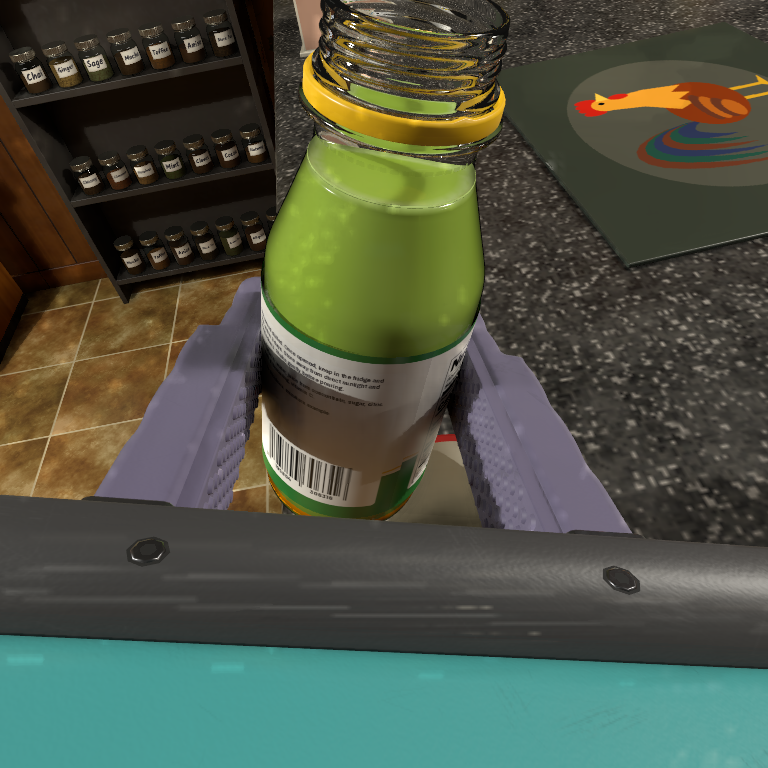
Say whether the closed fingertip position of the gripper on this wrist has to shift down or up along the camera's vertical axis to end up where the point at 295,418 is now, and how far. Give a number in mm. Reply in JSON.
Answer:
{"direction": "down", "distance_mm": 31}

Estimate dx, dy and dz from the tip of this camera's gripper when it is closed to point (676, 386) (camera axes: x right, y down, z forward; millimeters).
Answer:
(200, 23, 183)

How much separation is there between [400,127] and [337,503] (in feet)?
0.370

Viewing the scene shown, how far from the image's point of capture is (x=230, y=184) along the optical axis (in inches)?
78.96

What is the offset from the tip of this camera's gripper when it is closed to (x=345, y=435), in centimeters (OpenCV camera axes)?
(-0.1, 3.5, -5.1)

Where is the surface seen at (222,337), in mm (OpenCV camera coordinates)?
(-41, -12, 150)

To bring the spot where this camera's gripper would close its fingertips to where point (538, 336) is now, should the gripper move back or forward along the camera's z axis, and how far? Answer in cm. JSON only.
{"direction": "forward", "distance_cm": 23.1}

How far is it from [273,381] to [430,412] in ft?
0.141

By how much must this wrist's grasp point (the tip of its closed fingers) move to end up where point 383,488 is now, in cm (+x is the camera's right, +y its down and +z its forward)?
(0.9, 5.3, -2.8)

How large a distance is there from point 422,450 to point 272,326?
0.060 meters

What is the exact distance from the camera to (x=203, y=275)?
214.7cm

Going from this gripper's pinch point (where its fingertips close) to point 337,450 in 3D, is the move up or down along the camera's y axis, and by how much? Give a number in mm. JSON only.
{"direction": "down", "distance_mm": 40}

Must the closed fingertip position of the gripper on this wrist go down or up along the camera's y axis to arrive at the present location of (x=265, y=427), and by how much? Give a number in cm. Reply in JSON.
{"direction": "down", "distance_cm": 3.5}

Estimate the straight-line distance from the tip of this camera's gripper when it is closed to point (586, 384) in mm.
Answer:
244

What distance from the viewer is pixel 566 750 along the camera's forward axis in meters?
0.054

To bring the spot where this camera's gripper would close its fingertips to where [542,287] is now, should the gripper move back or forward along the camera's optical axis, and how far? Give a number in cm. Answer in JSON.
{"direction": "forward", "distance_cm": 26.7}

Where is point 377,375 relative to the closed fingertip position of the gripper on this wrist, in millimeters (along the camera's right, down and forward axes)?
(8, 20, -67)

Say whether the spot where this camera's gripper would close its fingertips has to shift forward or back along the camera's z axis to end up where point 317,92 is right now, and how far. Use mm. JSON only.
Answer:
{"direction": "back", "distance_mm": 98}

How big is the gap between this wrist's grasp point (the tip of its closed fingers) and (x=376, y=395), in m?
0.067

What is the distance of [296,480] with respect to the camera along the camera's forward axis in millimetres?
179
